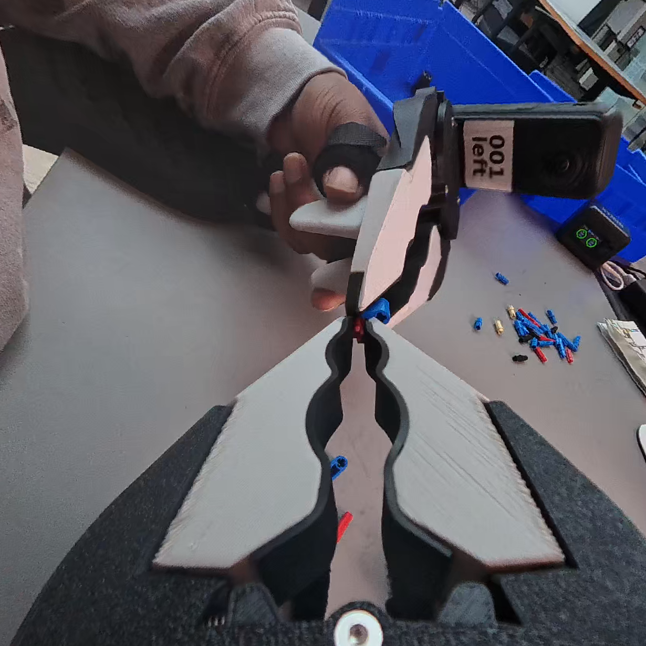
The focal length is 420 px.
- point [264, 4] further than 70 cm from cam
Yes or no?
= no
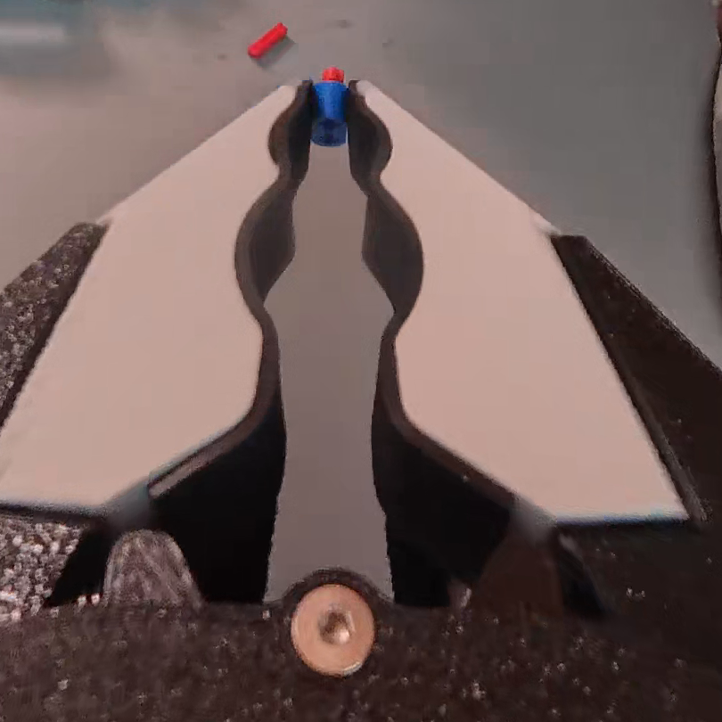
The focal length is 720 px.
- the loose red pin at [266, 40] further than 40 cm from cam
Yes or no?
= no
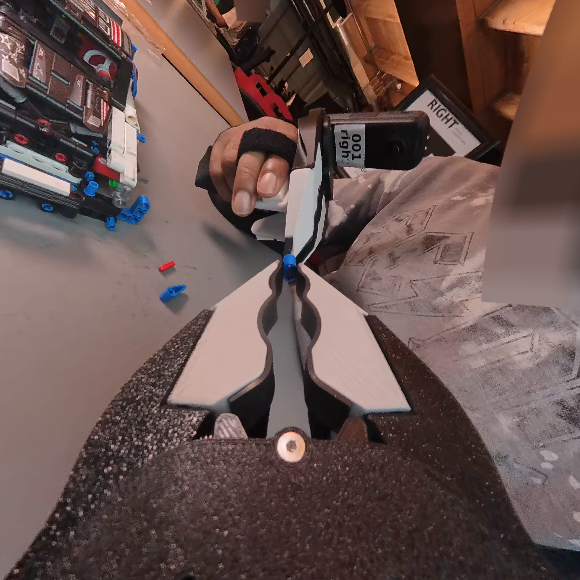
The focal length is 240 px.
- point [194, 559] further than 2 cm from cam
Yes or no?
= yes
